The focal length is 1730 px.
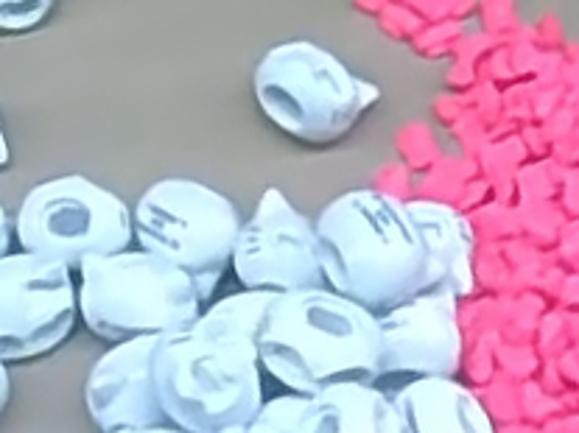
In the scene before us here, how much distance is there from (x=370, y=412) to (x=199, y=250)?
0.07 m

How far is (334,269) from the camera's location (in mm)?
371

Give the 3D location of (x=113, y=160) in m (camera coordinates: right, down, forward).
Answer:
(-0.042, -0.013, 0.416)

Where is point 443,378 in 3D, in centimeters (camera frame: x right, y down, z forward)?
(3.2, 3.4, 36.6)

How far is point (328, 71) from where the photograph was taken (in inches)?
16.22

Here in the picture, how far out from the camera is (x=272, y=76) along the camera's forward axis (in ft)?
1.35

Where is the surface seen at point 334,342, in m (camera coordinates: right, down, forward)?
(0.009, 0.025, 0.352)

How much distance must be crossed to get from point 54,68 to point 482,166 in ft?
0.36

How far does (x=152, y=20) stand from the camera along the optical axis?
0.44 m

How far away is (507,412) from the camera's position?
369 millimetres

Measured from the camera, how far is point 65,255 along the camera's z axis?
0.38 metres

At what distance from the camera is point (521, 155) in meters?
0.41

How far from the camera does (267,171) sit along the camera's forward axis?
414 millimetres

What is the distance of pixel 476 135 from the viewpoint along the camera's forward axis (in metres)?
0.42

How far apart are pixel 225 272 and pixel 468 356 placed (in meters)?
0.06
